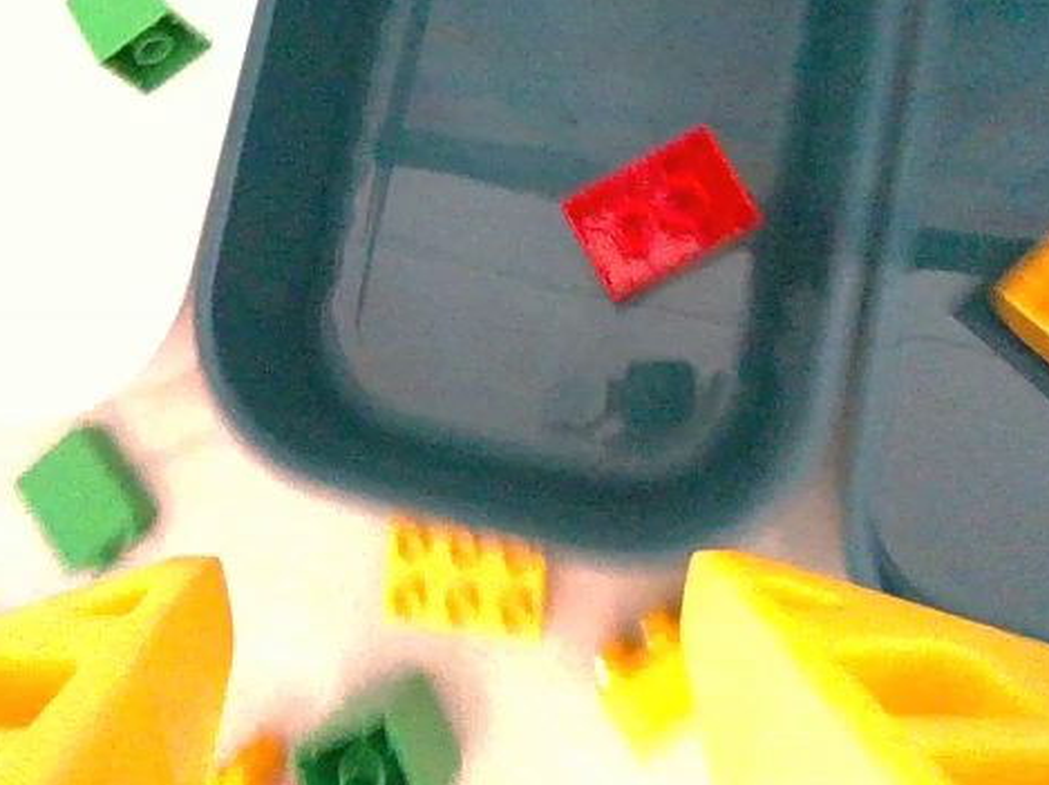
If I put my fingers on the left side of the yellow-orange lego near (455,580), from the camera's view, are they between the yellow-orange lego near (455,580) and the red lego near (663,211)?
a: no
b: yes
a
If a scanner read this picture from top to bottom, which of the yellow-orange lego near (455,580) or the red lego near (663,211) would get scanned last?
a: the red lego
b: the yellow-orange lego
b
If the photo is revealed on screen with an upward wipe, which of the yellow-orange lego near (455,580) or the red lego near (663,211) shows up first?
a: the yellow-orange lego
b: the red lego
a
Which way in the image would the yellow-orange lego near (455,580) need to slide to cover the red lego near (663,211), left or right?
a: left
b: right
b
